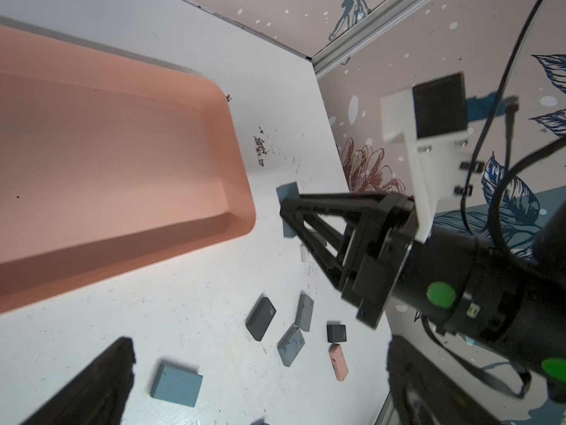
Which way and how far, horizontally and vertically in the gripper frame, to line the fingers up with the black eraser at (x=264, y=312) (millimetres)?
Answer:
7 mm to the right, 187 mm down
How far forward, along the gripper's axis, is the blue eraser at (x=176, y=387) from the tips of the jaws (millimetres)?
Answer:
81 mm
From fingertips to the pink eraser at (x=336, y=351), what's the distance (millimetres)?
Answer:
398 mm
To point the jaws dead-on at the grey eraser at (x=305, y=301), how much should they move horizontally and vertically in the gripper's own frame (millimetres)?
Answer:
72 mm to the right, 225 mm down
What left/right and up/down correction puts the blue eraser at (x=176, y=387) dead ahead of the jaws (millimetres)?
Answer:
76 mm to the left, 166 mm down
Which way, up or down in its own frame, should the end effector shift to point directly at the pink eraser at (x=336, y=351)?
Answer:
down
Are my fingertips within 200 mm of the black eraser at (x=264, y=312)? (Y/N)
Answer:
N
